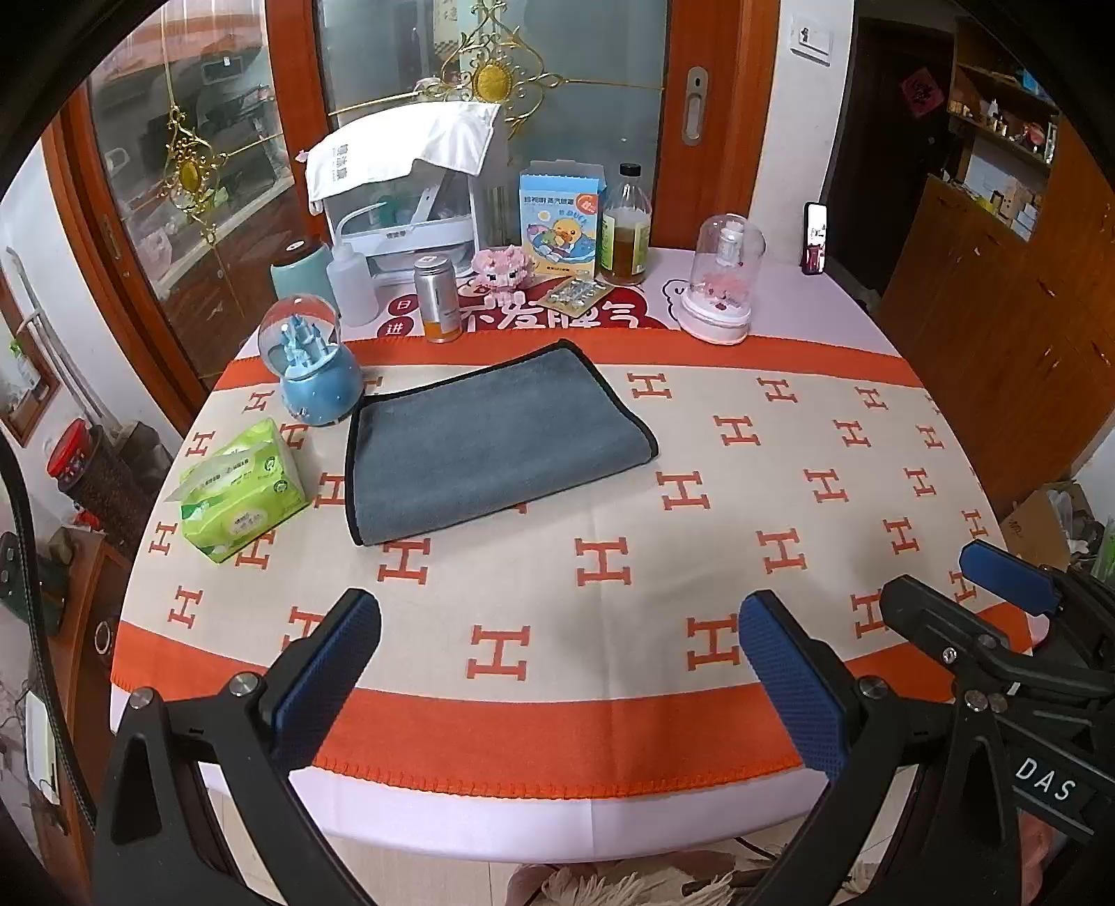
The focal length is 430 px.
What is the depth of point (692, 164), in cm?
61.6
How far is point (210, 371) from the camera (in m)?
1.02
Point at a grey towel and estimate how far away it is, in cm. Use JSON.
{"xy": [488, 443], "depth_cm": 42.5}
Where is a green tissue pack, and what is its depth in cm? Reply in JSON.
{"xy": [241, 488], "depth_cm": 33.1}
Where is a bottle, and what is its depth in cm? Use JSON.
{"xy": [626, 227], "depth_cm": 55.5}
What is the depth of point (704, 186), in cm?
65.0
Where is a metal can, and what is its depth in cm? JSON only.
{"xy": [437, 300], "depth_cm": 49.9}
